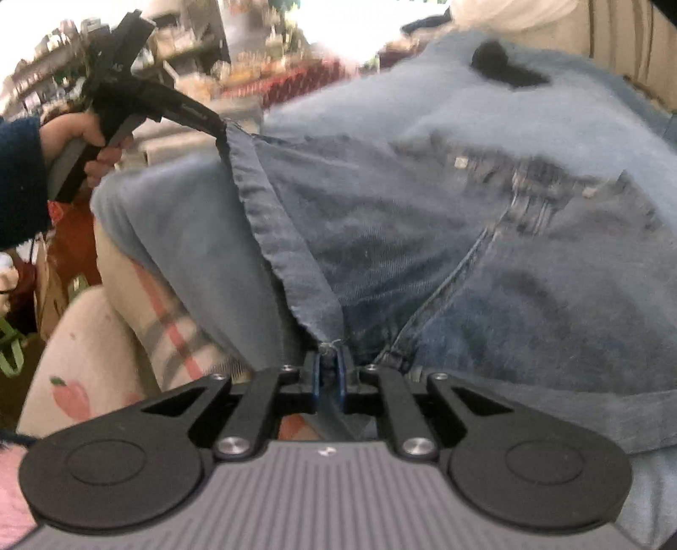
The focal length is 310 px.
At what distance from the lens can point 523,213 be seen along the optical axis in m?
0.25

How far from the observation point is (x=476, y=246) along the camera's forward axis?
218mm

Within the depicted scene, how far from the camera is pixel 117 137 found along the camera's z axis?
0.23m

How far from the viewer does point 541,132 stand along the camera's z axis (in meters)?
0.39

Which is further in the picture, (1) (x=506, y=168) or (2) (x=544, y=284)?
(1) (x=506, y=168)

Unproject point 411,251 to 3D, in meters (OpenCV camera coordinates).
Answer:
(0.061, -0.020, 0.218)

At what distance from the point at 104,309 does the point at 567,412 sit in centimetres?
44.5

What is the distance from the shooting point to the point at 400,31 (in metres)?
1.60

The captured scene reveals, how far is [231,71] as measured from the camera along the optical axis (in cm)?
130.5

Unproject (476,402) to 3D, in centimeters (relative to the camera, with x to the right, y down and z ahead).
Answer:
(4.2, 3.4, 7.7)

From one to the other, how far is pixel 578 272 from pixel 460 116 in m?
0.42

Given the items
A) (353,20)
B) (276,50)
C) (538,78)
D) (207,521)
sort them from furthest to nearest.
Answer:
(353,20) > (276,50) > (538,78) > (207,521)

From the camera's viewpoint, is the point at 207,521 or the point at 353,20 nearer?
the point at 207,521

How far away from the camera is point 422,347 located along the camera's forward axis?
16.4cm

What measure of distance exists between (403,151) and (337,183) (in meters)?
0.15

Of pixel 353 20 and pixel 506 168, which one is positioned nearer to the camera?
pixel 506 168

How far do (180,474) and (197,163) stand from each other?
323 mm

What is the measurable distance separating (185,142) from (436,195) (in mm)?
337

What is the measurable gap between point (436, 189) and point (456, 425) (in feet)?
0.89

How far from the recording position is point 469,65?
0.96 metres

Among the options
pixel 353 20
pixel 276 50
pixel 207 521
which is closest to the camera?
pixel 207 521

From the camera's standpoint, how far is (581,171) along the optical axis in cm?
28.8

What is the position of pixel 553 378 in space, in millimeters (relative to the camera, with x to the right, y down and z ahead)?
(125, 53, 135)
